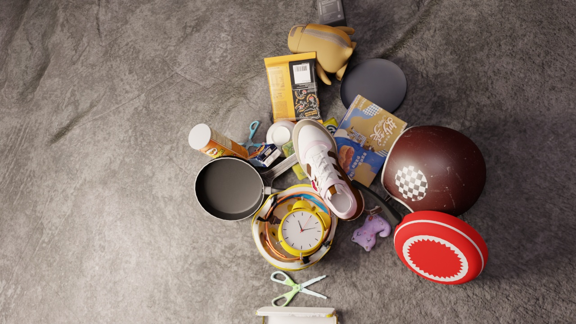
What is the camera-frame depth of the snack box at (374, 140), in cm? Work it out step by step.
Edges: (388, 111), (348, 176)
Actual span across the line of sight ≈ 20.7 cm
Apparent span = √((388 - 348)² + (176 - 111)²) = 76 px
Focal length ≈ 410 px
Distance = focal length · actual span / apparent span = 410 · 20.7 / 76 = 111.7 cm
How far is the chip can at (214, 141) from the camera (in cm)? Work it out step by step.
Edges: (192, 127), (246, 159)
Actual span across the line of sight ≈ 18.7 cm
Apparent span = √((246 - 192)² + (159 - 127)²) = 63 px
Distance = focal length · actual span / apparent span = 410 · 18.7 / 63 = 121.7 cm
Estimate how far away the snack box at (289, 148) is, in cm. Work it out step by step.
Edges: (284, 153), (338, 122)
Actual span across the line of sight ≈ 17.9 cm
Apparent span = √((338 - 284)² + (153 - 122)²) = 62 px
Distance = focal length · actual span / apparent span = 410 · 17.9 / 62 = 118.4 cm
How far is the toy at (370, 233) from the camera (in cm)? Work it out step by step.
Edges: (383, 218), (360, 245)
Actual span across the line of sight ≈ 9.5 cm
Apparent span = √((383 - 360)² + (245 - 218)²) = 35 px
Distance = focal length · actual span / apparent span = 410 · 9.5 / 35 = 111.3 cm
